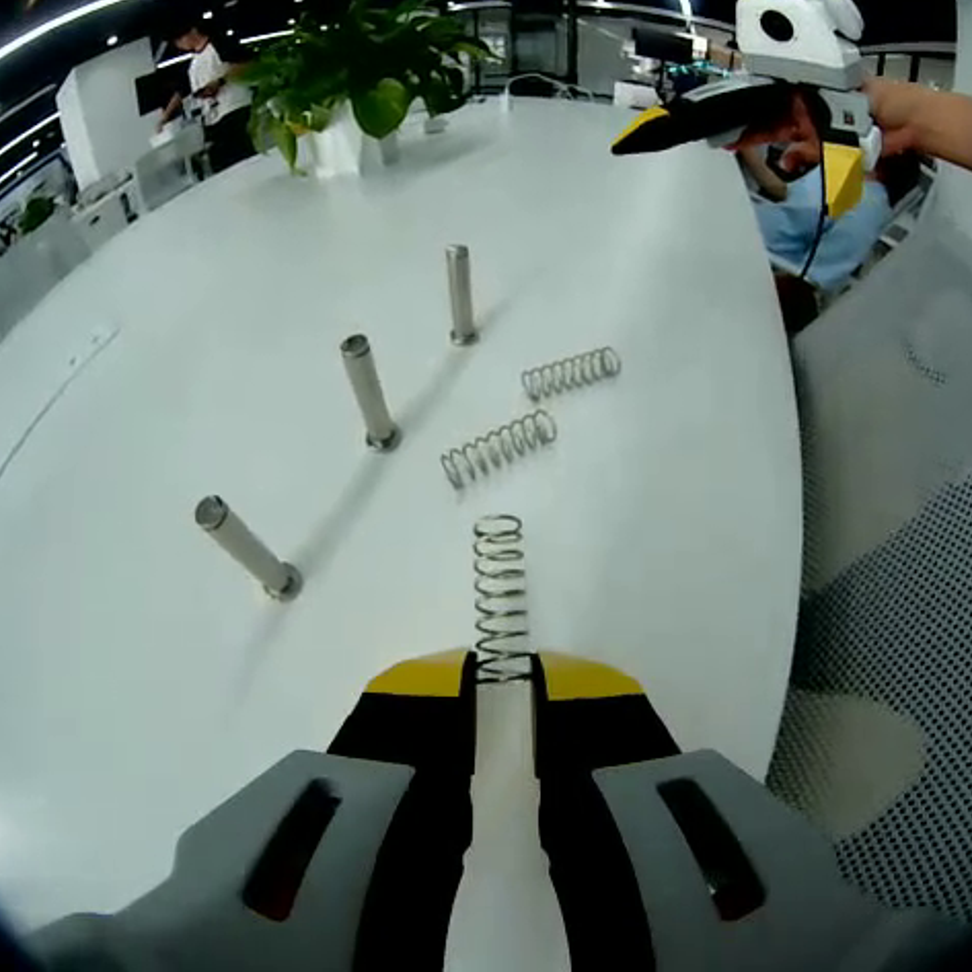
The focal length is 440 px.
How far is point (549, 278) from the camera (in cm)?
29.3
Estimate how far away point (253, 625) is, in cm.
14.9
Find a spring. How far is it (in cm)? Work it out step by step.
Pixel: (531, 432)
Endpoints: (445, 473), (554, 419)
Span in pixels = √((554 − 445)² + (473 − 419)²) = 122 px
Physical span ≈ 6.0 cm
Depth = focal length × physical span / span in pixels = 440 × 6.0 / 122 = 21.6 cm
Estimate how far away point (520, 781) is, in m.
0.118
